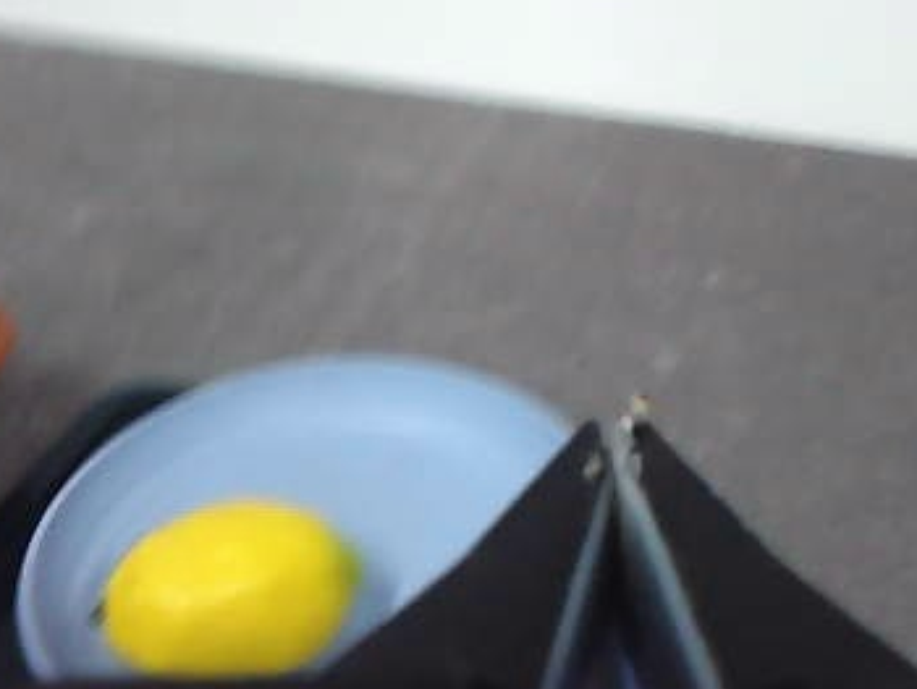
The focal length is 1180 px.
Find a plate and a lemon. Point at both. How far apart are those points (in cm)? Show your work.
Plate: at (386, 449), depth ≈ 48.2 cm
Lemon: at (229, 585), depth ≈ 36.0 cm
Difference across the image ≈ 3.0 cm
Depth difference = 48.2 − 36.0 = 12.2 cm
Distance = √(difference across the image² + depth difference²) = √(3.0² + 12.2²) = 12.6 cm
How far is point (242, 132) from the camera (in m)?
0.755
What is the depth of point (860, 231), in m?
0.700
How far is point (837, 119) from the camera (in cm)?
79.7
